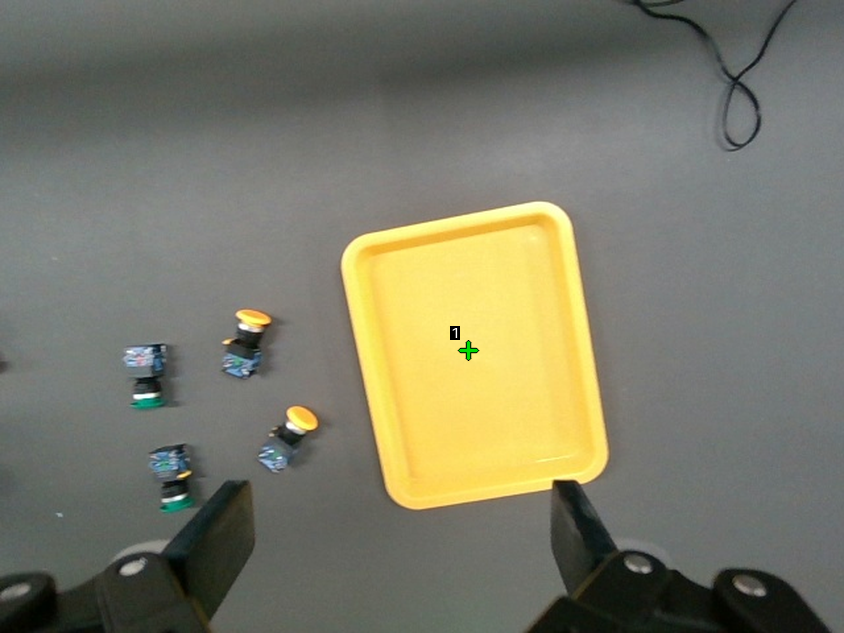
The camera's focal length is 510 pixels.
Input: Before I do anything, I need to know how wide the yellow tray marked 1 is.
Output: 27.2cm
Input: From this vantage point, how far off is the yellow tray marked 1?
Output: 62.2cm
